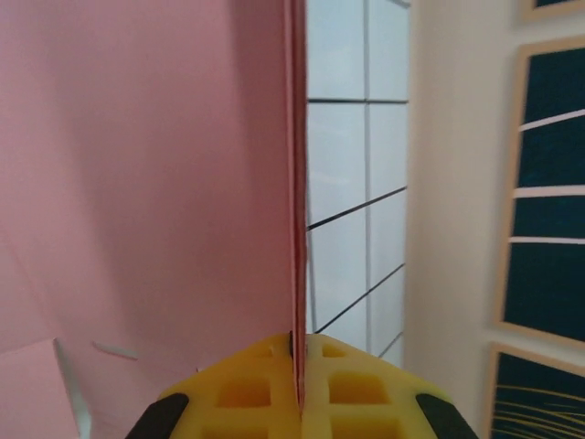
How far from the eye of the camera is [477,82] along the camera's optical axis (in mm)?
401

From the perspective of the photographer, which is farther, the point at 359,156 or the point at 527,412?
the point at 527,412

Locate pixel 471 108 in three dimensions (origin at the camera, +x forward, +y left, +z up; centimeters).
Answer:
(41.2, -20.5, 13.2)

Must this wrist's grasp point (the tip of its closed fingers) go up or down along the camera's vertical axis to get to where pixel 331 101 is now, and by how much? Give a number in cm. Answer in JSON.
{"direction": "up", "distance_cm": 13.6}

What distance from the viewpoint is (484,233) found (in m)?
0.435

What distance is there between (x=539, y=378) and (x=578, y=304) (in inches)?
4.32

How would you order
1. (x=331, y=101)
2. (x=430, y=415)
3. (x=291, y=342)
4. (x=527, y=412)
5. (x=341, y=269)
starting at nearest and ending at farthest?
(x=430, y=415) < (x=291, y=342) < (x=331, y=101) < (x=341, y=269) < (x=527, y=412)

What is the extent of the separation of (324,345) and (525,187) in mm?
409

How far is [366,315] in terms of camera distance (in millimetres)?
401

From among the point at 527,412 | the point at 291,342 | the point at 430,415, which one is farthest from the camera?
the point at 527,412

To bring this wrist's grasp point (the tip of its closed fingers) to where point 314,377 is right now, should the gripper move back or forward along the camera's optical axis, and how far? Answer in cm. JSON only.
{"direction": "back", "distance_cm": 2.5}

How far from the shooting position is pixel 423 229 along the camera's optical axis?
476 millimetres

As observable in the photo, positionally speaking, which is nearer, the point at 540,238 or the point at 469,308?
the point at 540,238

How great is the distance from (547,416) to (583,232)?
239 millimetres

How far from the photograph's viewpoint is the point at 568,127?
36.2 cm

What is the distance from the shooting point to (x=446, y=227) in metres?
0.460

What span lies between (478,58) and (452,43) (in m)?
0.034

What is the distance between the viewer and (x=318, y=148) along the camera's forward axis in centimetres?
29.3

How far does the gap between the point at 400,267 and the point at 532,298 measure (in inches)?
6.02

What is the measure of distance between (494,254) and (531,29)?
0.803 ft

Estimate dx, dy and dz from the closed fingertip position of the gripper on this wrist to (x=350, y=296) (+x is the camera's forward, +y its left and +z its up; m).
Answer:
(0.274, -0.057, -0.040)

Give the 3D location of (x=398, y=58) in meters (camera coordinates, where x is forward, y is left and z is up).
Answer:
(0.385, -0.114, 0.177)

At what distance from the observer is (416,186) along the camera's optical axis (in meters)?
0.460

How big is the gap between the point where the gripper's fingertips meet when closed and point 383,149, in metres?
0.325

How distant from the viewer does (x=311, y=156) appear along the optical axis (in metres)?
0.287

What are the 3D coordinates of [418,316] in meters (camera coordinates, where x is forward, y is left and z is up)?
(0.508, -0.178, -0.132)

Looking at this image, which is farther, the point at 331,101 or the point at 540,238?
the point at 540,238
